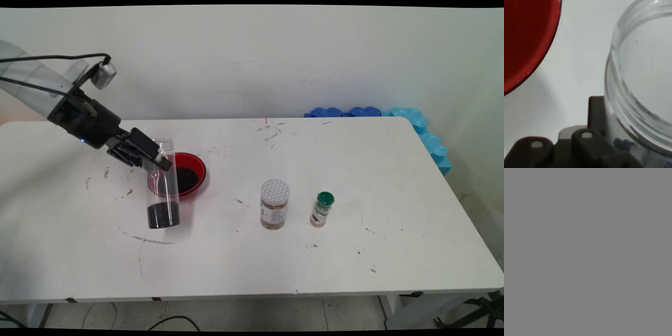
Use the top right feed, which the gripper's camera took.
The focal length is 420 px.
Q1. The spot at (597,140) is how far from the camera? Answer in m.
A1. 0.140 m.

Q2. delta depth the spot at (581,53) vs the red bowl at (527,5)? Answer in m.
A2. 0.086 m.

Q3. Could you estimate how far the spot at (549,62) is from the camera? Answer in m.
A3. 0.366 m.

